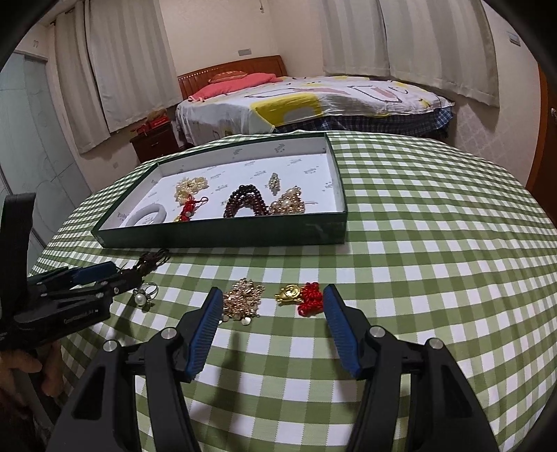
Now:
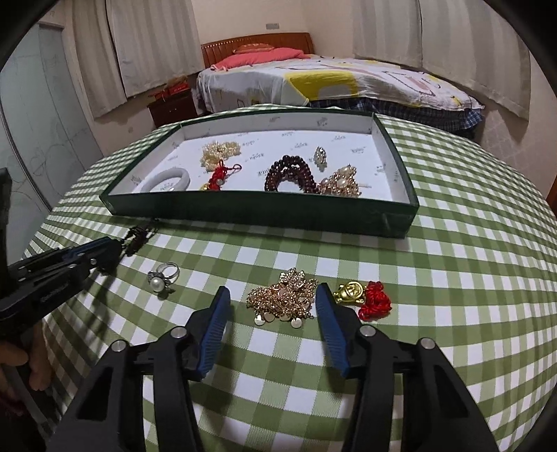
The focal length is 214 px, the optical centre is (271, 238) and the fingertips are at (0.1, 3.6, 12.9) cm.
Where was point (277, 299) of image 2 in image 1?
[229, 303]
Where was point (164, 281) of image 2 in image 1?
[145, 296]
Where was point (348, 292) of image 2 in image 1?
[286, 293]
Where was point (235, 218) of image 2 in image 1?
[201, 243]
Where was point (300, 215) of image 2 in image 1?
[251, 234]
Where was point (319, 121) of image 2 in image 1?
[277, 148]
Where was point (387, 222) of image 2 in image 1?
[322, 231]
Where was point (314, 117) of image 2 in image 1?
[273, 145]
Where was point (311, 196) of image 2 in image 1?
[259, 218]
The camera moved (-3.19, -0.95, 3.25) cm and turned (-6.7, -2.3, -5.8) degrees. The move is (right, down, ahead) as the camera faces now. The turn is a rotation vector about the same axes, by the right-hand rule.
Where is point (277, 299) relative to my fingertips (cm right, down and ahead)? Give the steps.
Same point in image 1: (229, 303)
Lens distortion: too large to triangulate
Depth by eye ≈ 12.5 cm
Right of the camera = (x - centre x) * depth / focal length = (277 - 271) * 12.5 / 214 = 0.4 cm
Down from the camera = (y - centre y) * depth / focal length = (299 - 238) * 12.5 / 214 = 3.6 cm
Offset = (right, down, depth) - fingertips = (0.4, 3.6, 12.5) - (0.1, 3.6, 12.9) = (0.3, 0.0, -0.4) cm
Between the fingers? yes
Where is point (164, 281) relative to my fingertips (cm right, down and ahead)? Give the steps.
Same point in image 1: (145, 296)
Lens distortion: too large to triangulate
Depth by eye ≈ 13.7 cm
Right of the camera ≈ -7.7 cm
Down from the camera ≈ 3.1 cm
Offset = (right, down, depth) - fingertips = (-7.7, 3.1, 13.7) - (0.1, 3.6, 12.9) = (-7.8, -0.5, 0.8) cm
Between the fingers? no
